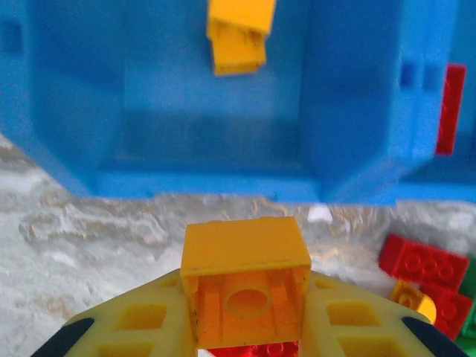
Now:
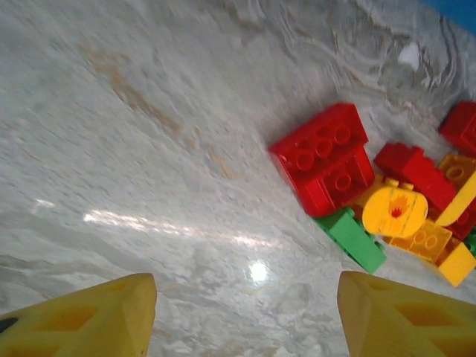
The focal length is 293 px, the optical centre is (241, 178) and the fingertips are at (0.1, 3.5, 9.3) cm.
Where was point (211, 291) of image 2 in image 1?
out of view
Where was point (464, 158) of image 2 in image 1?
[410, 284]
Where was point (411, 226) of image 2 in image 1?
out of view
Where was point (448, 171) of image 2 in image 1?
[400, 300]
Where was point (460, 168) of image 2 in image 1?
[408, 297]
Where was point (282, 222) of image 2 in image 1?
out of view
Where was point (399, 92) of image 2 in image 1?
[319, 245]
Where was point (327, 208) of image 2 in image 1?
out of view
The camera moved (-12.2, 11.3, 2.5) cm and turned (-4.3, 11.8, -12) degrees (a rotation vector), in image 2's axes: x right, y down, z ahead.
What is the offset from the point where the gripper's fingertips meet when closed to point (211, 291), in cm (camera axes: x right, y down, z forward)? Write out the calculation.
In image 1: out of view, so can't triangulate
Depth ≈ 23.1 cm
Right of the camera = (x - centre x) * depth / focal length = (211 - 241) * 23.1 / 293 = -2.4 cm
Down from the camera = (y - centre y) * depth / focal length = (291 - 178) * 23.1 / 293 = 8.9 cm
From the fingertips = (right, down, depth) - fingertips = (-2.4, 8.9, 23.1) - (0.1, 3.5, 9.3) = (-2.5, 5.4, 13.8) cm
If I closed now, would that point be between the fingertips? no
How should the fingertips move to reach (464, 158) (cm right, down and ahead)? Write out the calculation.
In image 1: (410, 284)
Lens distortion: small
Corrected for the turn = (410, 284) rotated by (4.3, -11.8, 12) degrees = (314, 276)
Shift in x = 314 - 464 = -150 px
Pixels from centre = 314 - 241 = 73 px
Depth = (focal length * move right - pixels from centre * move ahead) / shift = (293 * (-12.2) - 73 * 2.5) / (-150) = (-3574.6 - 182.5) / (-150) = -3757.1 / (-150) = 25.0 cm
Right of the camera ≈ 19.3 cm
Down from the camera ≈ -1.8 cm
From the fingertips = (right, down, depth) - fingertips = (19.3, -1.8, 25.0) - (0.1, 3.5, 9.3) = (19.2, -5.3, 15.7) cm
If I closed now, would that point be between the fingertips? no
